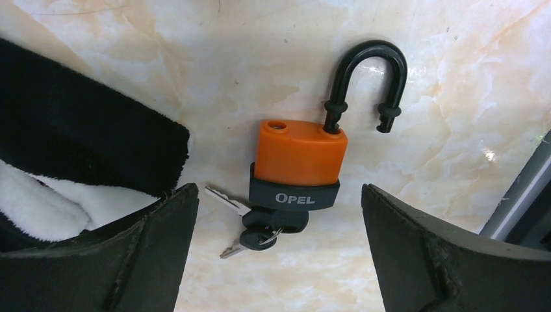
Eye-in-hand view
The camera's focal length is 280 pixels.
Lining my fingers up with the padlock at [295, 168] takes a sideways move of 0.3 inches to the right.
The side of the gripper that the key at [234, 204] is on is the left.
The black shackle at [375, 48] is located 3.2 inches from the end effector's fingertips.
